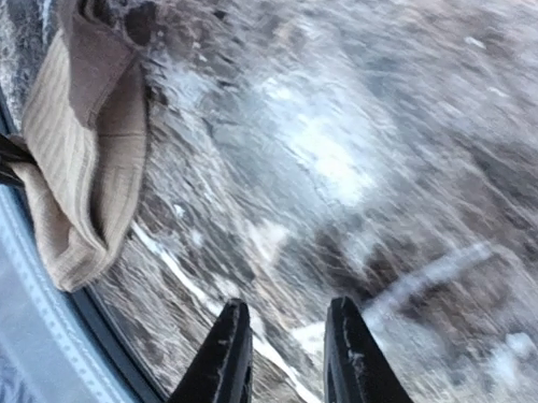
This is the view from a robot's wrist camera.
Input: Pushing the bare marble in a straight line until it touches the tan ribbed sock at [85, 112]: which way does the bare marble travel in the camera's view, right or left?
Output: left
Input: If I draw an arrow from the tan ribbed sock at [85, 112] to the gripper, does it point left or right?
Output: right
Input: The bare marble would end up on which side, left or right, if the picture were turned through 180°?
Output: left
